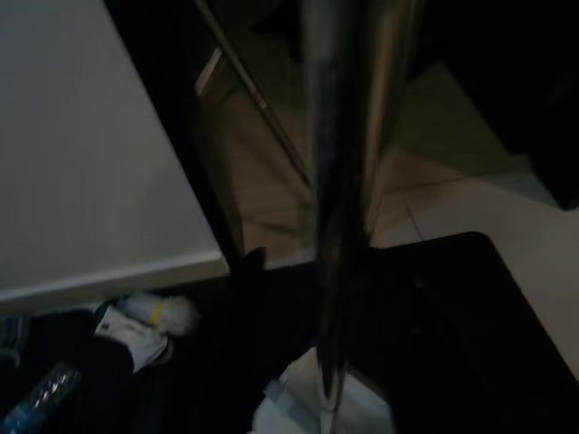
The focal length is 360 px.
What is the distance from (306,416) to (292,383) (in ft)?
0.23

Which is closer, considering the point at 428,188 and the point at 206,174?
the point at 206,174

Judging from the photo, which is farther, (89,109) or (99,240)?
(99,240)

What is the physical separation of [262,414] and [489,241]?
61.7 centimetres

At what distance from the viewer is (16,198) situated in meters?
0.55

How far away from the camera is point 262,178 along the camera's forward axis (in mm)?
989

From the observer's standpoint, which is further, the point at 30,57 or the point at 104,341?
the point at 104,341

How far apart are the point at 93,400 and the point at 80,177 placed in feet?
1.35

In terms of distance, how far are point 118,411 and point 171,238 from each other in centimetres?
32.0

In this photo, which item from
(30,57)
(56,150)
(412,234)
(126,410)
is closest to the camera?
(30,57)

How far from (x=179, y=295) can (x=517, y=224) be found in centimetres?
78.9

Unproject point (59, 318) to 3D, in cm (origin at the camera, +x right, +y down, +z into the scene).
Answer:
(-48.7, 20.6, 76.8)

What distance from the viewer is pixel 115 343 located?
2.376 feet

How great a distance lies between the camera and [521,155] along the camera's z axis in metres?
0.97

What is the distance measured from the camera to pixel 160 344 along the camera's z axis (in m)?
0.68

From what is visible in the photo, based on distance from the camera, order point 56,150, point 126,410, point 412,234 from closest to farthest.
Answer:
point 56,150, point 126,410, point 412,234

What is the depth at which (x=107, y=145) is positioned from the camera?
51.2 centimetres

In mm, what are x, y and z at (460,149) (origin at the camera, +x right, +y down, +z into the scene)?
(472, -197, 1002)

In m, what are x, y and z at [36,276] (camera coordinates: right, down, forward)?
(-0.493, 0.107, 0.708)

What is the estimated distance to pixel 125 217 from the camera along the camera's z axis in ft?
2.07

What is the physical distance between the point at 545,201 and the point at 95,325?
1.06 m

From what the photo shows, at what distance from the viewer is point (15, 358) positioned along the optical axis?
27.71 inches

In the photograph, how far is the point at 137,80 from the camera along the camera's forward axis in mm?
448
